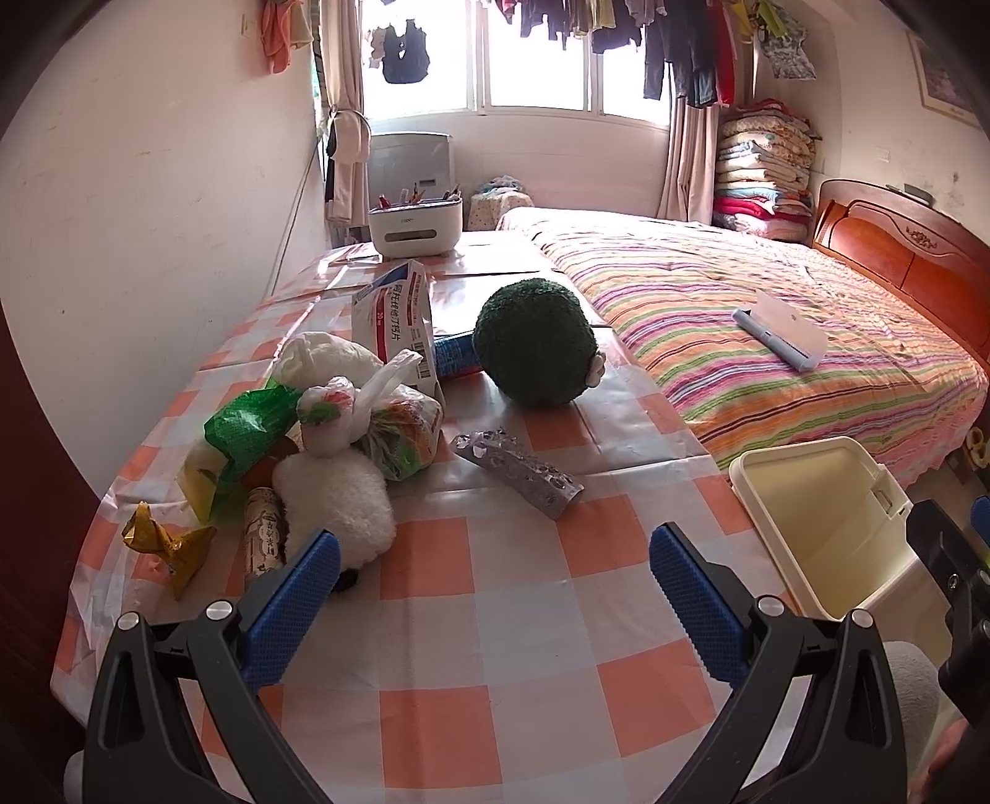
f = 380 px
> Which direction, left or right from the camera's perspective, does the silver blister pack travel if someone pushes it directly toward the white plush toy?
left
> Camera's view: is leftward or rightward the way to push the white plush toy so it ends up touching the silver blister pack?
rightward
> If pixel rows were numbered from the bottom of the photo upward, which of the green plush ball or the white plush toy would sit on a lower-numbered row?
the white plush toy
